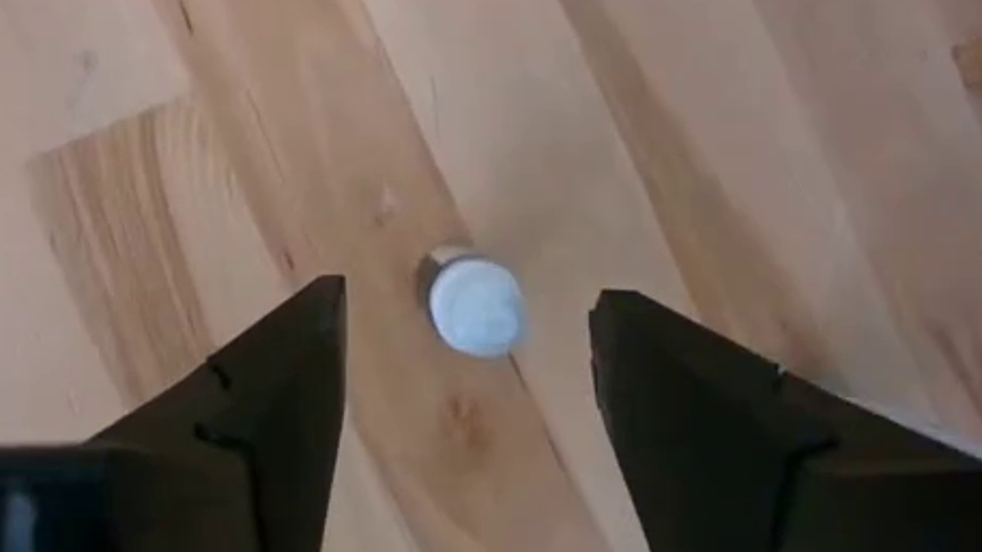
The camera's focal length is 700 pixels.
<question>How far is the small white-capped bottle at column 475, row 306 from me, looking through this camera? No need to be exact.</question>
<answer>Around 13 centimetres.</answer>
